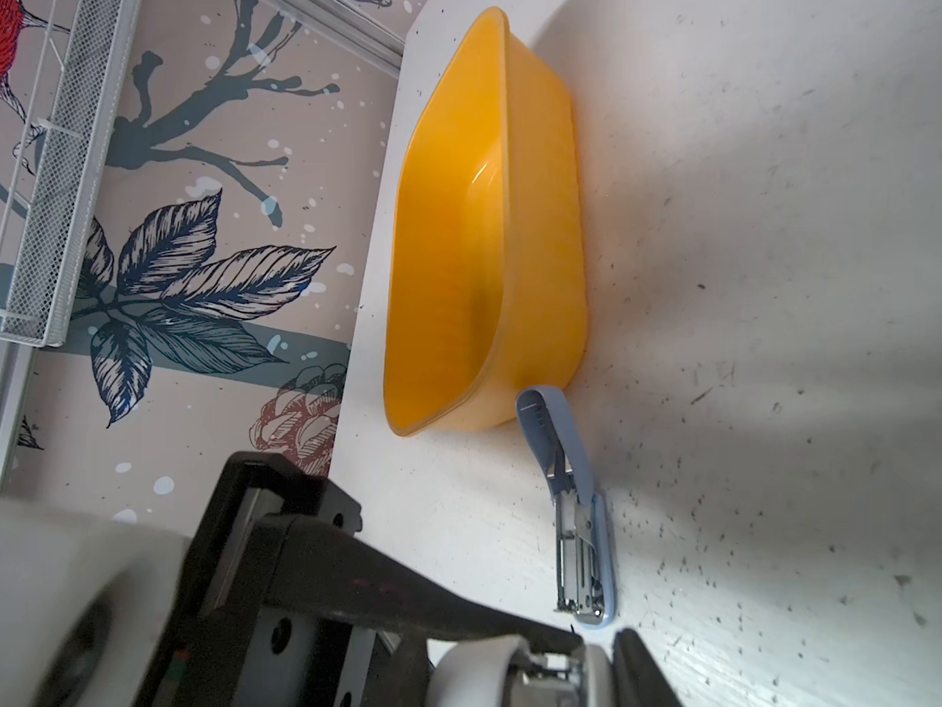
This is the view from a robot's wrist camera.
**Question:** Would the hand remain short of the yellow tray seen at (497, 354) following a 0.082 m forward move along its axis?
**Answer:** yep

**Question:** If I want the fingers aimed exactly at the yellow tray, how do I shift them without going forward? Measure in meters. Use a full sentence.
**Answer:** For the TCP to aim directly at the yellow tray, the required in-plane correction is 0.008 m to the left and 0.005 m up.

